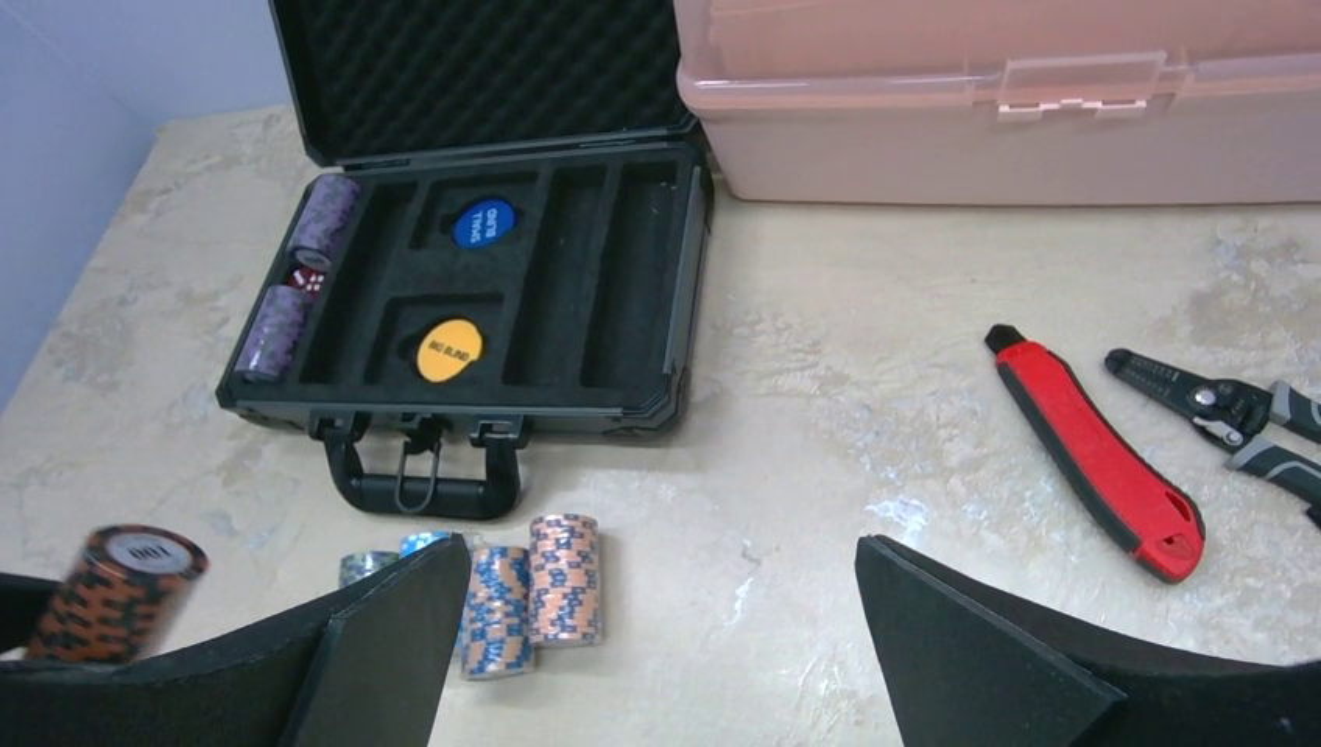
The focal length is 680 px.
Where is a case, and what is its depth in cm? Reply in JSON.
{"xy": [493, 100], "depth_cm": 51.1}
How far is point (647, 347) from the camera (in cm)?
42.3
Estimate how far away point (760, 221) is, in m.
0.488
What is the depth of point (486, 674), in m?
0.359
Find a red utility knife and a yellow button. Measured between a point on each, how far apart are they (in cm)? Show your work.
Red utility knife: pixel (1148, 514), depth ≈ 32.8 cm
Yellow button: pixel (452, 343), depth ≈ 46.1 cm
Offset across the image ≈ 39.5 cm
Depth offset = 46.1 − 32.8 = 13.3 cm
Total distance = √(offset across the image² + depth offset²) = √(39.5² + 13.3²) = 41.7 cm
